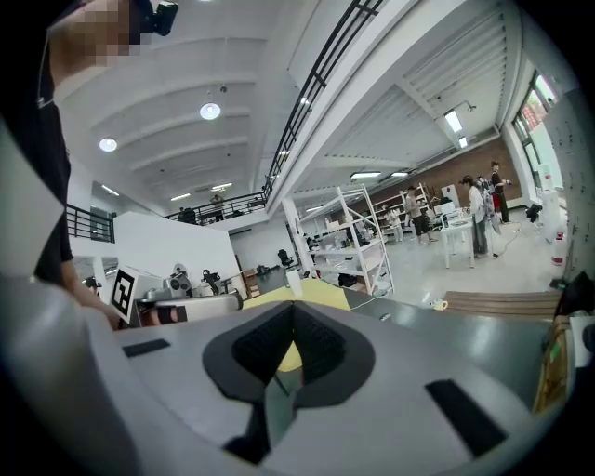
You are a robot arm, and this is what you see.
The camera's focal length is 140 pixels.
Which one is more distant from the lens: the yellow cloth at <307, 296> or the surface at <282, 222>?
The surface at <282, 222>.
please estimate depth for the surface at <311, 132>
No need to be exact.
Around 6 feet.
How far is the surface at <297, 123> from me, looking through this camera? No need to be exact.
Around 9 feet.
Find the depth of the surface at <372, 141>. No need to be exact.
Around 8 feet.
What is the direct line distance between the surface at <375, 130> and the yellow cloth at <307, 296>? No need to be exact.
Around 10 feet.
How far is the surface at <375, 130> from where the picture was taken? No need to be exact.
Around 7 feet.
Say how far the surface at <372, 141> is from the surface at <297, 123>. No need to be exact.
Around 6 feet.
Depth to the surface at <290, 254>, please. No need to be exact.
Around 25 feet.
